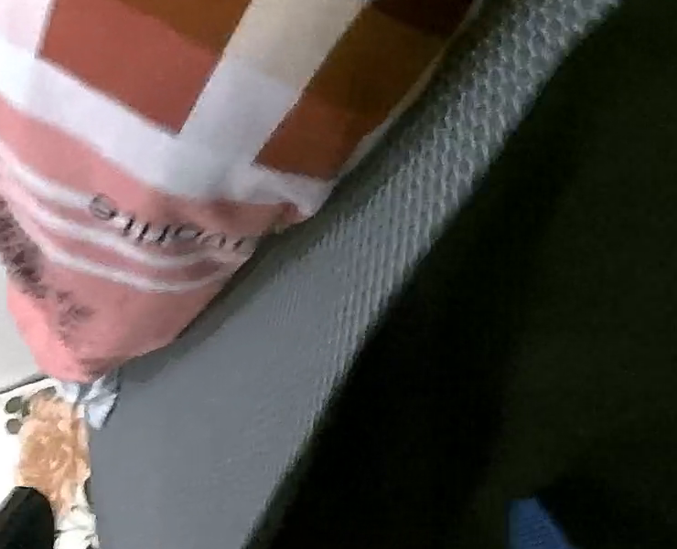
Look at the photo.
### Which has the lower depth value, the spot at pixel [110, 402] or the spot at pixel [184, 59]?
the spot at pixel [184, 59]

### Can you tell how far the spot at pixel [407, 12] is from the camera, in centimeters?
10.1 centimetres

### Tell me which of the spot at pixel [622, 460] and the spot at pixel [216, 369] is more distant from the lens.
the spot at pixel [216, 369]

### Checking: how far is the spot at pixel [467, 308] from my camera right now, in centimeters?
12.3 centimetres

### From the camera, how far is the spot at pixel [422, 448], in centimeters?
13.0 centimetres

